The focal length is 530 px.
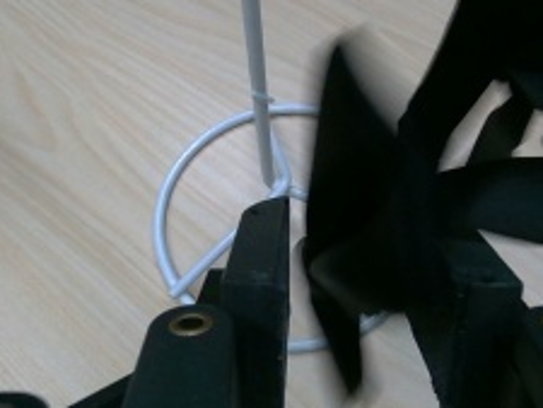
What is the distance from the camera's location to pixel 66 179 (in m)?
0.286

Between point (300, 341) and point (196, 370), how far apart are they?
0.179m

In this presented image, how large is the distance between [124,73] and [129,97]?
0.065 feet

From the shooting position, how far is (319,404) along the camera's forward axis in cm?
22.3

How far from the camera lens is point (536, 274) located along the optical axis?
0.244 meters

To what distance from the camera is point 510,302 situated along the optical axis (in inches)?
2.77

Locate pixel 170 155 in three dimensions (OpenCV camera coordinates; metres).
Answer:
(-0.055, -0.026, 0.290)

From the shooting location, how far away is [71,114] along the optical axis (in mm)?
307

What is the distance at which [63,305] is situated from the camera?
0.252 m

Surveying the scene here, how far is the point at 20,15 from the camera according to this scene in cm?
35.0

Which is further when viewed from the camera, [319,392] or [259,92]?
[319,392]

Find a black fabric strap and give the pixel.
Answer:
[517,194]

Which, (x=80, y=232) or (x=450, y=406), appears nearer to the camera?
(x=450, y=406)

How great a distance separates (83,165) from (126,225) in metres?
0.047

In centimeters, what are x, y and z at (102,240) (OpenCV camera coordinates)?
(-8.4, 1.8, 26.7)

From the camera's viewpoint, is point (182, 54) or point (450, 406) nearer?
point (450, 406)

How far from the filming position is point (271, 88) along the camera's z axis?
310 mm
